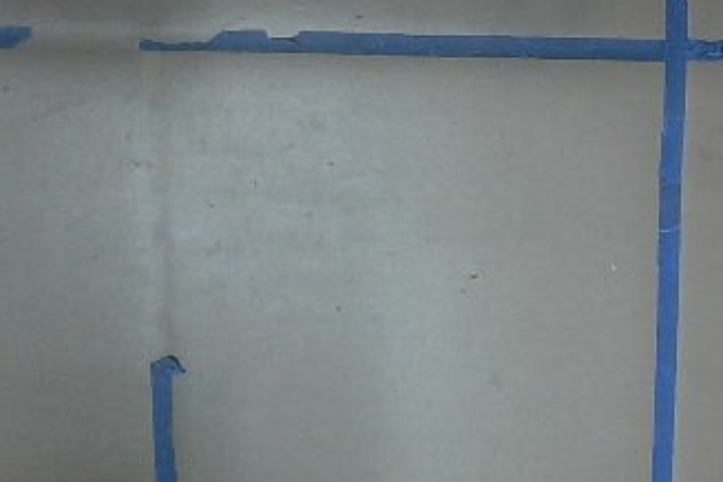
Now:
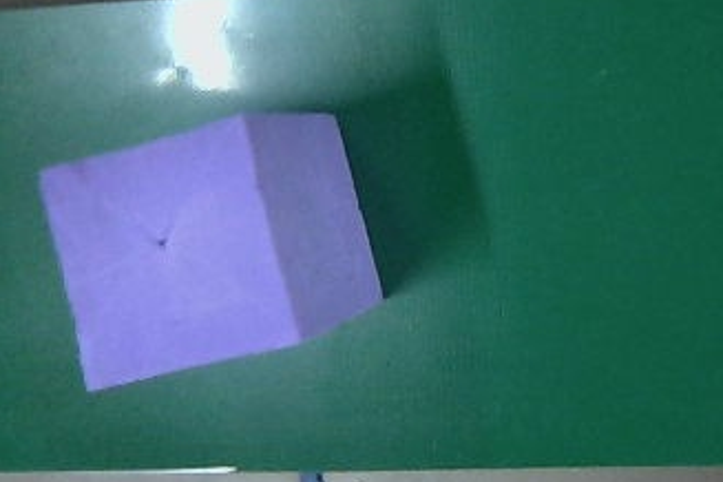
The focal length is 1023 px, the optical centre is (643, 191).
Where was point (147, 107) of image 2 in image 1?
out of view
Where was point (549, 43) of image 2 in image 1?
out of view
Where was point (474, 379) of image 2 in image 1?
out of view
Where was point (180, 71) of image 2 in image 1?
out of view
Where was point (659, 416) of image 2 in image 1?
out of view
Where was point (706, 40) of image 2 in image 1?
out of view
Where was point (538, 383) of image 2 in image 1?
out of view
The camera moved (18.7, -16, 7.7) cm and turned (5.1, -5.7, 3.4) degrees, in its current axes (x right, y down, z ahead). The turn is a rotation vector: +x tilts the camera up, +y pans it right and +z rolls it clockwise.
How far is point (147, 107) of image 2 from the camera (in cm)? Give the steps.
In image 1: out of view, so can't triangulate
Depth ~ 31.6 cm
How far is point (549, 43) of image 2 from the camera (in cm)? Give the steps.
In image 1: out of view, so can't triangulate
Depth ~ 30.3 cm
